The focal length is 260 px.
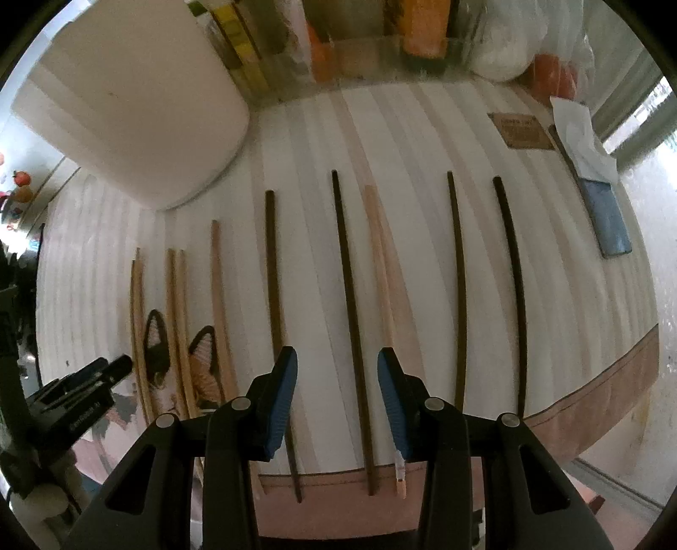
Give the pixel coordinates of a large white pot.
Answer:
(127, 110)

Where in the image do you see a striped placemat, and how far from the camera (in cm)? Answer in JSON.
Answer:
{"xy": [423, 140], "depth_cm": 20.2}

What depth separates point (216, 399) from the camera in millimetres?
180

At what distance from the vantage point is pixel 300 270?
195mm

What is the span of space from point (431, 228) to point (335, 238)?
7.5 cm

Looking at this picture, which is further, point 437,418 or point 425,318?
point 425,318

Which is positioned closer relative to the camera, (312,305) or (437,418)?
(437,418)

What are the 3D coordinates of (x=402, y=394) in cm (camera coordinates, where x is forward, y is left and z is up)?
(8.1, -2.2, -3.6)

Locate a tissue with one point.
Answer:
(579,135)

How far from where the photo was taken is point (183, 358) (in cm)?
18.7

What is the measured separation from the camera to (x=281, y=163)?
0.694ft

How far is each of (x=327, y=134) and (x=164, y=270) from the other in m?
0.20

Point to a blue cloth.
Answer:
[609, 220]

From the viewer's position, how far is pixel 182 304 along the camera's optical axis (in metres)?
0.20

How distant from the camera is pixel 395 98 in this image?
8.33 inches

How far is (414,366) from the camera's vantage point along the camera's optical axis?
0.573 ft

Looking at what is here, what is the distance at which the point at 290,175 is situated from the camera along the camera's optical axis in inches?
8.22

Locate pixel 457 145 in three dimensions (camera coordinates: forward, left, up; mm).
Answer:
(198, -110, 132)

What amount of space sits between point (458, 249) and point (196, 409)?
9.82 inches

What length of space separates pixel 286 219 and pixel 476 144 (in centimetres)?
19.4
